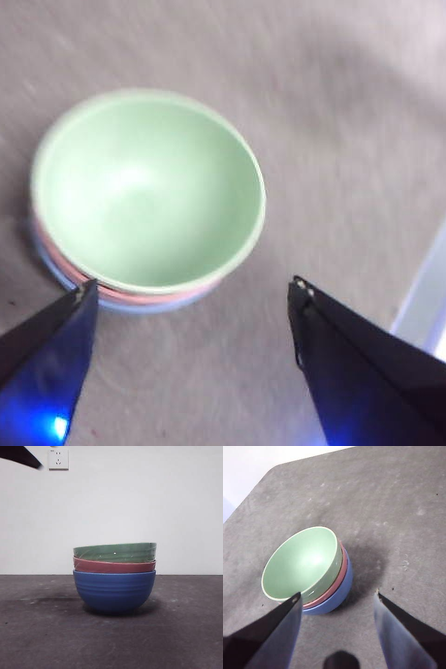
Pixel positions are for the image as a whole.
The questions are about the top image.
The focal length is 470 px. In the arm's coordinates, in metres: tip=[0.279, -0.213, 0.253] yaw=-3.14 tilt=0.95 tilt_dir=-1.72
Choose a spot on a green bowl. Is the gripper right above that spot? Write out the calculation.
Green bowl: pixel (148, 189)
Spot straight below the gripper: (122, 420)
Error right in the image ~ 0.004 m
Error up in the image ~ 0.172 m
Image right, in the arm's axes = (cos(yaw), sin(yaw)) = (cos(-3.14), sin(-3.14)) = (-1.000, -0.002)
Image up, in the arm's axes = (-sin(yaw), cos(yaw)) = (0.002, -1.000)
Move = error right * image right + error up * image up = 0.004 * (-1.000, -0.002) + 0.172 * (0.002, -1.000) = (-0.004, -0.172) m
Goal = tip + move = (0.279, -0.213) + (-0.004, -0.172) = (0.275, -0.385) m
Distance to move = sqrt((-0.004)**2 + (-0.172)**2) = 0.172 m
Lined up (within 0.02 m)? 0.172 >= 0.02, so no
